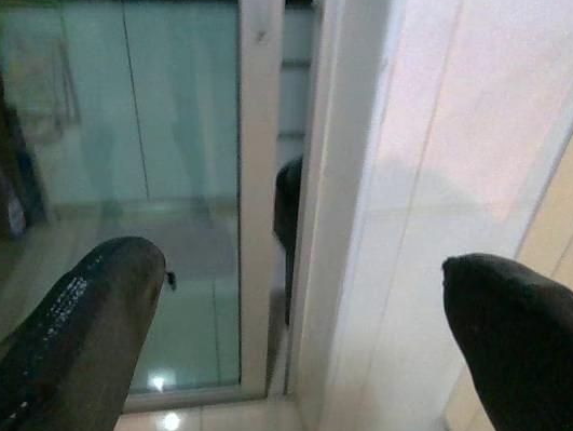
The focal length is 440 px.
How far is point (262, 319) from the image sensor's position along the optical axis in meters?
0.849

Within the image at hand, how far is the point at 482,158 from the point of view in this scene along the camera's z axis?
0.478m

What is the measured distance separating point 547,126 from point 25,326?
517 mm

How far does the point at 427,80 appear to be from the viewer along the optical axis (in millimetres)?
430

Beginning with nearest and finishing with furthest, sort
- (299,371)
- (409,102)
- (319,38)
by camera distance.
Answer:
1. (409,102)
2. (319,38)
3. (299,371)

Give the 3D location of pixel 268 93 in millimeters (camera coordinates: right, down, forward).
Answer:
(-25, -165, 597)

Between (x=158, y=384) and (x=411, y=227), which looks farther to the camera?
(x=158, y=384)

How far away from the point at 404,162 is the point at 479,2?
0.525ft

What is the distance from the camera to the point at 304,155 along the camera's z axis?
62.9 cm

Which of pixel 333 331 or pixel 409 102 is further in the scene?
pixel 333 331

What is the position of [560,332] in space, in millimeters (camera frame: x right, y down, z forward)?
(42, 18, 69)

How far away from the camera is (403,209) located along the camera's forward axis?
1.678 feet

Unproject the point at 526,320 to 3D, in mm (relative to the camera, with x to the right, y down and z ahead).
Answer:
(40, 17, 74)

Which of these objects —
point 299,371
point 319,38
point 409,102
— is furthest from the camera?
point 299,371

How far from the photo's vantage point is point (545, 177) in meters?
0.496

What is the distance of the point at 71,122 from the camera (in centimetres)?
60.7

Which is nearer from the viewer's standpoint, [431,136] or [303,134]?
[431,136]

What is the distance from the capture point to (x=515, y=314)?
76 millimetres

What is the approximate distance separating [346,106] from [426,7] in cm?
15.0

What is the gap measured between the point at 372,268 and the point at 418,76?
240 mm

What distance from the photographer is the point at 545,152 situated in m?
0.480

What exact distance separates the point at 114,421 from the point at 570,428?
0.238 feet

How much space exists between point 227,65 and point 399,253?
12.91 inches
